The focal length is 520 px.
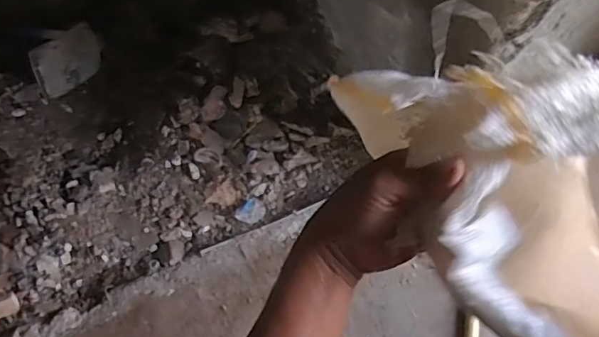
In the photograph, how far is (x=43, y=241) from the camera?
4.449ft

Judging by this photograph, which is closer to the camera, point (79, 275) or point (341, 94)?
point (341, 94)

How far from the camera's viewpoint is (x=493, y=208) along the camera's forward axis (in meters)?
0.379

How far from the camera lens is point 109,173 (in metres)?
1.396

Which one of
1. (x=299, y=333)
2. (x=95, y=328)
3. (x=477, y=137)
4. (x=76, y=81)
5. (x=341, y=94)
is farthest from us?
(x=76, y=81)

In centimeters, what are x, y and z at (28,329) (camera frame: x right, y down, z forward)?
(-68.3, 40.5, 130.7)

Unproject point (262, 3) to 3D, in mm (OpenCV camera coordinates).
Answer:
(-115, -508, 1609)

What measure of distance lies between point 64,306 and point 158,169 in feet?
1.416

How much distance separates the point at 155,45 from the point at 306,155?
23.59 inches

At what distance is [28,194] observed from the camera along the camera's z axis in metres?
1.353

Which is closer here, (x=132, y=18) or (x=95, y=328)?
(x=95, y=328)

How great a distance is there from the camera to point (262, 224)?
4.657ft

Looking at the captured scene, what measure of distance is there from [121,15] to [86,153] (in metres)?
0.468

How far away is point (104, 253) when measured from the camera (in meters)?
1.384

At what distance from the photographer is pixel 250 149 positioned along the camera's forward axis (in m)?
1.431

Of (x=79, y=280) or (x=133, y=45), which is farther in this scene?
(x=133, y=45)

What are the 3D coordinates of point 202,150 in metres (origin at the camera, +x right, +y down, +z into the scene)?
(-0.256, -0.047, 1.376)

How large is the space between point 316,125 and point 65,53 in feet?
2.375

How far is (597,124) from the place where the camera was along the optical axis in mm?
327

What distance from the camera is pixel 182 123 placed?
137.6 centimetres

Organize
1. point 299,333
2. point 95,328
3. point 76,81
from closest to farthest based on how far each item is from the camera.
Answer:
1. point 299,333
2. point 95,328
3. point 76,81

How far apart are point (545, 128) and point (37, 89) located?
4.708 feet

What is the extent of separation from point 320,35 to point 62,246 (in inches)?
36.81
